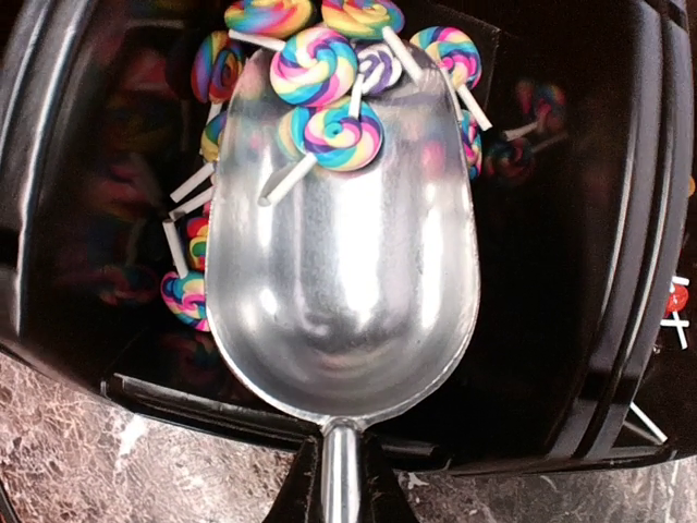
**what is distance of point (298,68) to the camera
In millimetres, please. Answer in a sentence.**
Point (298,68) has a depth from the camera of 94 mm.

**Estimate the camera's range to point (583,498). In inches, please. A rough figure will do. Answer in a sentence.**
In camera coordinates, point (583,498) has a depth of 5 in.

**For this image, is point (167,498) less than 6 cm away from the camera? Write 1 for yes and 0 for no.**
0

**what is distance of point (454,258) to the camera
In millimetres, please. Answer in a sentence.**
Relative to the camera, point (454,258) sits at a depth of 91 mm.

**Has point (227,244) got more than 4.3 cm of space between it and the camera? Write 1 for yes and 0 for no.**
1

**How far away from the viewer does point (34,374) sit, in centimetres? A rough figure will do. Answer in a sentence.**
The depth of point (34,374) is 11 cm.

